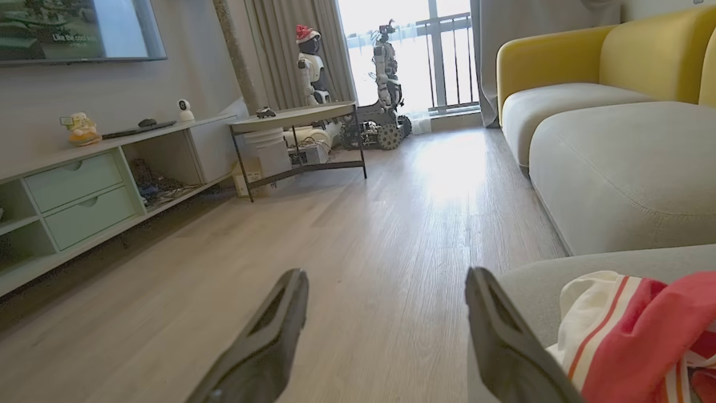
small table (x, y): x=299, y=114
